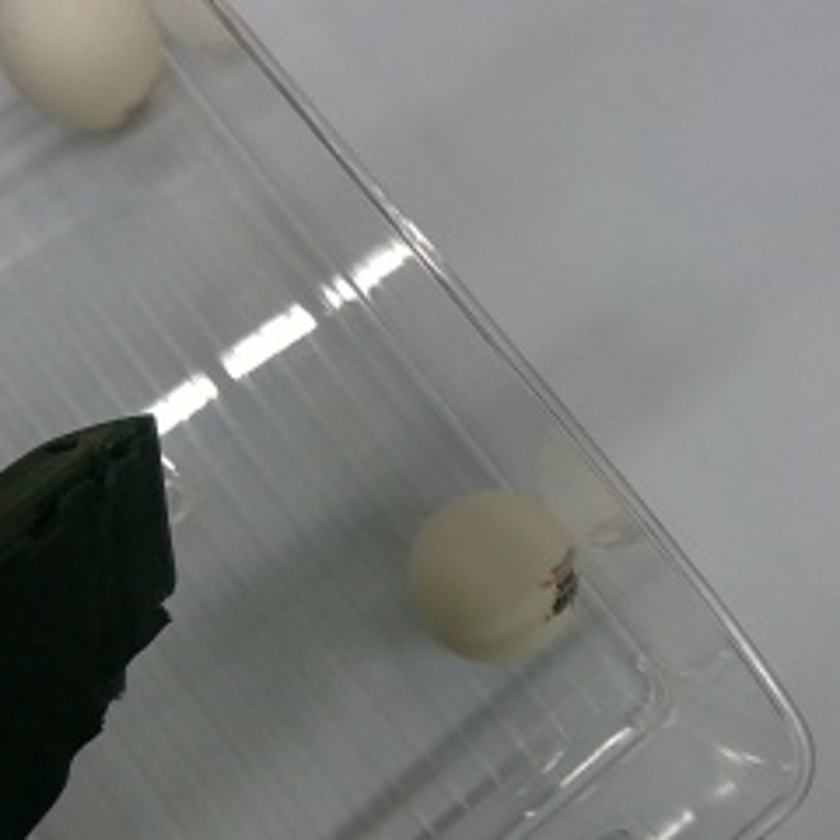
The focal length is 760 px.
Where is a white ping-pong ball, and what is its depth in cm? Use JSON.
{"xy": [491, 572], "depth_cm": 16.8}
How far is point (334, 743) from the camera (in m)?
0.195
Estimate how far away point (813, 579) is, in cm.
20.9
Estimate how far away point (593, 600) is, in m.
0.205
